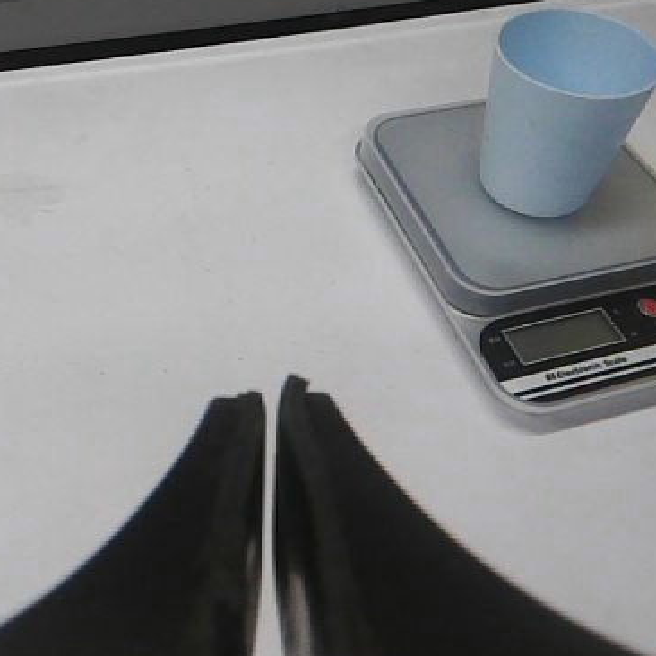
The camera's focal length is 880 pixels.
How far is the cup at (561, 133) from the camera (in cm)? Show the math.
Real span ~ 10.0 cm
Opposite edges: (544, 215), (588, 14)
Span in the image = sqrt((588 - 544)**2 + (215 - 14)**2) = 206 px
Depth = focal length * real span / span in the image = 880 * 10.0 / 206 = 42.7 cm
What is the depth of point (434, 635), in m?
0.064
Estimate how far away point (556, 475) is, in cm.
38.4
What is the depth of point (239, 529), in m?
0.087
